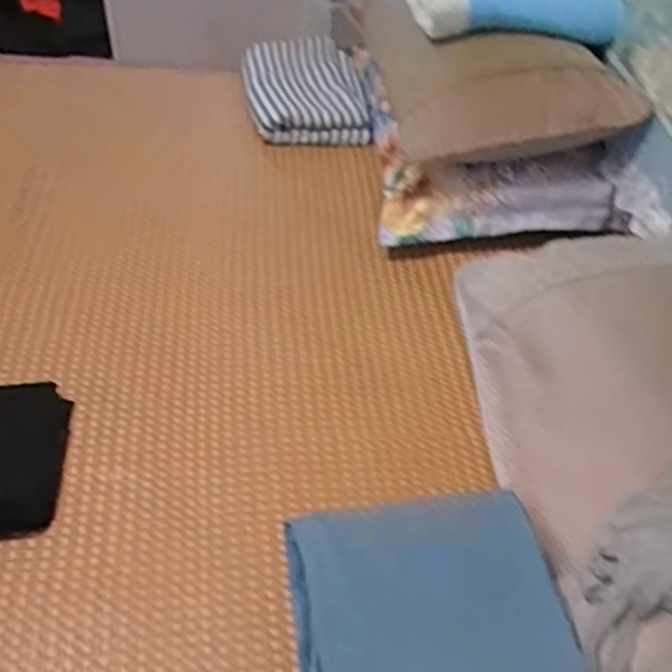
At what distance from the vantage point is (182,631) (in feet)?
2.67

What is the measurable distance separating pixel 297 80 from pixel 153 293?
0.71 m

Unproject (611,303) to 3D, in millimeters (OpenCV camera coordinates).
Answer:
(418, -50, 1067)

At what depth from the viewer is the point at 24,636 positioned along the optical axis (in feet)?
2.66

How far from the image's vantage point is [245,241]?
1.40 m

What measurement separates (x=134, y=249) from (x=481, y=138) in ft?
2.27

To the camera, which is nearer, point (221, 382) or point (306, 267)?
point (221, 382)

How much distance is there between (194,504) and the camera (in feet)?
3.11

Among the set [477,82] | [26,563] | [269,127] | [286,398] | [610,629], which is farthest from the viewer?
[269,127]

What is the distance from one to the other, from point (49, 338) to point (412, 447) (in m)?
0.61

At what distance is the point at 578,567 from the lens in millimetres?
800

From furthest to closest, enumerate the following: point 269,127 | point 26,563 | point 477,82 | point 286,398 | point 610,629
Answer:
point 269,127, point 477,82, point 286,398, point 26,563, point 610,629

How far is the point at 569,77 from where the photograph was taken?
122.3 centimetres

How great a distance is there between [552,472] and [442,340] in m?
0.33

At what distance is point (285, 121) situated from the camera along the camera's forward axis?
160.0 cm

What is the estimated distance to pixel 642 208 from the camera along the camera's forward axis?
1.26 metres

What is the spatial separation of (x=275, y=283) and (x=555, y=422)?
58.9cm

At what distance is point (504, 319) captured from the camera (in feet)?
3.65

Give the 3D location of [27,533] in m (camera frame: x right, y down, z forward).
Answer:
(-0.382, 0.246, 0.910)

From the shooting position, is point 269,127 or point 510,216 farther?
point 269,127

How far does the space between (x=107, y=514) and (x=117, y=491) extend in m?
0.04

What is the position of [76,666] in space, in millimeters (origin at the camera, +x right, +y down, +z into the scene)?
(-280, 359, 787)

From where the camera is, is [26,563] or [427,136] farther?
[427,136]
